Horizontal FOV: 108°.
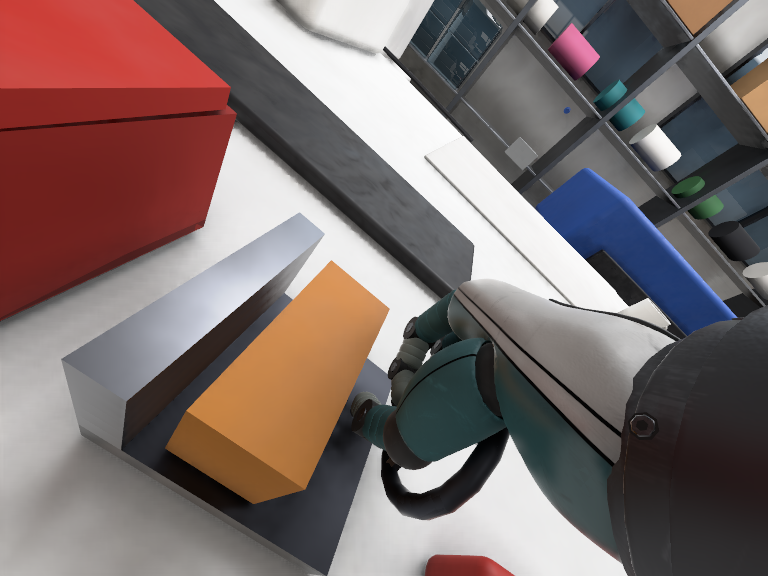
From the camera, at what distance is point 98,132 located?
97 millimetres

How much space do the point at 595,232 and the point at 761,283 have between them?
3.167 metres

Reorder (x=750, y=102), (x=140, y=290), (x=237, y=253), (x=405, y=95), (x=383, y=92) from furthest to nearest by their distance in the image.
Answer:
(x=750, y=102) → (x=405, y=95) → (x=383, y=92) → (x=140, y=290) → (x=237, y=253)

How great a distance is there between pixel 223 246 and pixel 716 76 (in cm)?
380.2

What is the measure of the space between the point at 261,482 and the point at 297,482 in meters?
0.021

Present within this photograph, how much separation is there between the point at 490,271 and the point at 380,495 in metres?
0.422

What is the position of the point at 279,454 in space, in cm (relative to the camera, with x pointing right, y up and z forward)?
(-3.4, -5.4, 9.1)

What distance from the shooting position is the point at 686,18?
6.902ft

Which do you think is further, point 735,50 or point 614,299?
point 735,50

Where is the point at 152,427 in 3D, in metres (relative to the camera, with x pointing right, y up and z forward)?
(-0.097, -0.059, 0.118)

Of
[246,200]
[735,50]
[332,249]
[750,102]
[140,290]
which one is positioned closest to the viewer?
[140,290]

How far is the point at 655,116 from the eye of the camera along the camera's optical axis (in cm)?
303.0

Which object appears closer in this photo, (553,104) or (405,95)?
(405,95)

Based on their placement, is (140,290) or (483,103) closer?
(140,290)

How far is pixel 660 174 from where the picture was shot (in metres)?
3.279

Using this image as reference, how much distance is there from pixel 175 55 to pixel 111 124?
47 millimetres

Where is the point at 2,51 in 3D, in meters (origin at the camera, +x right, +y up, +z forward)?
(-0.103, 0.064, 0.076)

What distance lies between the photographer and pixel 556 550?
23.6 centimetres

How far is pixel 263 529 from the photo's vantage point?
121mm

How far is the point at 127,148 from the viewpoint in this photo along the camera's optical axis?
10.9 cm

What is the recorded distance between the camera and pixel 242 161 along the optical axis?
0.901 ft

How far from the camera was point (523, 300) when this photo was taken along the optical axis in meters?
0.092

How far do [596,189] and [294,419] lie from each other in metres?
2.151
